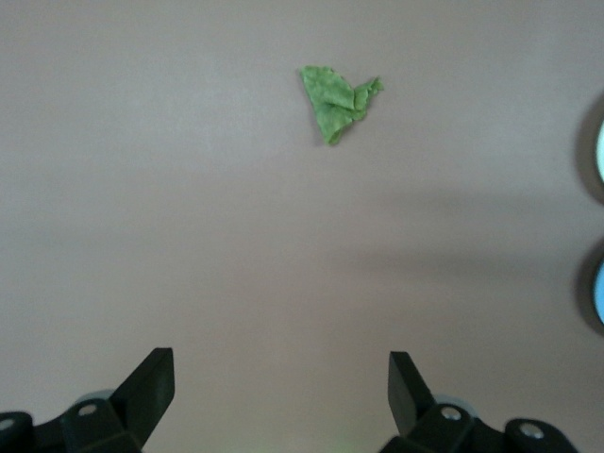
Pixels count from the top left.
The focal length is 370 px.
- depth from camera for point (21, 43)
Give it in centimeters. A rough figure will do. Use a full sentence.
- Point (21, 43) is at a depth of 54 cm.
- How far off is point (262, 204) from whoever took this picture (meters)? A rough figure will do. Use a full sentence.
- Point (262, 204) appears at a camera distance of 0.57 m.
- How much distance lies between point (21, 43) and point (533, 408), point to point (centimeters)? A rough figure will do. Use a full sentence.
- Point (21, 43) and point (533, 408) sit about 99 cm from each other.
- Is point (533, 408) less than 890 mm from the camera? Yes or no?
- Yes.
